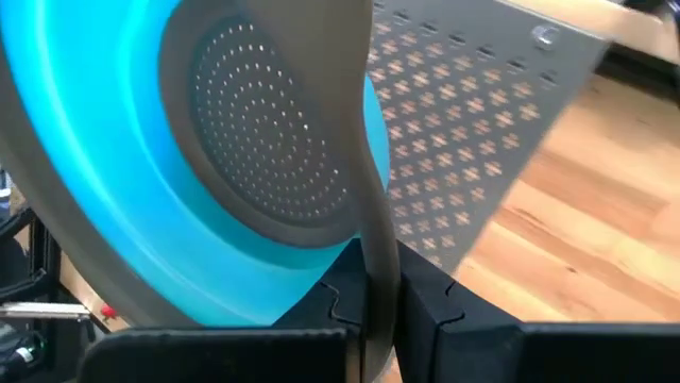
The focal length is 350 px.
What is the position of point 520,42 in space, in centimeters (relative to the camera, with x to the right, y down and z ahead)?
(8.0, -6.9, 15.8)

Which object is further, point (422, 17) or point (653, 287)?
point (653, 287)

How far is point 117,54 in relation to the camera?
0.145 meters

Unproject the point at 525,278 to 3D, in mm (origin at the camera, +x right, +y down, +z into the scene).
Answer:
(163, 80, 313)

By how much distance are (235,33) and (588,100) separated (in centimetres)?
26.4

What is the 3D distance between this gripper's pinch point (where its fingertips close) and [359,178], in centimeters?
4.8

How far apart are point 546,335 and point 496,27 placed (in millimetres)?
164

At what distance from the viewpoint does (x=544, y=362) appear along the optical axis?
0.034m

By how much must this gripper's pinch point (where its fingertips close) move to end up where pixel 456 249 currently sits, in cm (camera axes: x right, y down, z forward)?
(5.1, 1.4, 8.4)

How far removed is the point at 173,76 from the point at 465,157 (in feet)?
0.478

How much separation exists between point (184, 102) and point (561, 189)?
0.941 feet

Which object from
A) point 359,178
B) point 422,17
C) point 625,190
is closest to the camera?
point 359,178

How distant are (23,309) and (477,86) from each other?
0.895 metres

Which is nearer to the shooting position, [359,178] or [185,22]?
[359,178]

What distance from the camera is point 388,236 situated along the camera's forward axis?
0.242 feet

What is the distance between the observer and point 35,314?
2.200 feet

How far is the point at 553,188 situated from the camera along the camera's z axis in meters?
0.287

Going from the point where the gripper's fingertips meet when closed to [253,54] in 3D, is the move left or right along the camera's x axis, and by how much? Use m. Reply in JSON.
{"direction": "left", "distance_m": 0.047}

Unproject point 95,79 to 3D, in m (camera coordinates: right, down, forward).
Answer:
(-0.107, -0.048, 0.145)

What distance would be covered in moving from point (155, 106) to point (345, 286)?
0.139 metres

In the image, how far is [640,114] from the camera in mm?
251

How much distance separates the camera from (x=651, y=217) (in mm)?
262

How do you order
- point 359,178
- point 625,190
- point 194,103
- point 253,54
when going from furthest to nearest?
point 625,190 > point 194,103 > point 253,54 > point 359,178

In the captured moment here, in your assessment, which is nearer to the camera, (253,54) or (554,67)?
(253,54)

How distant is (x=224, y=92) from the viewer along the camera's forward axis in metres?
0.145

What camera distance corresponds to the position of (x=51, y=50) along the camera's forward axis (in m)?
0.134

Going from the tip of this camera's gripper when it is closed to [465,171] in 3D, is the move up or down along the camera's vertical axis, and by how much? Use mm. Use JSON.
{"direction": "up", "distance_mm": 29}
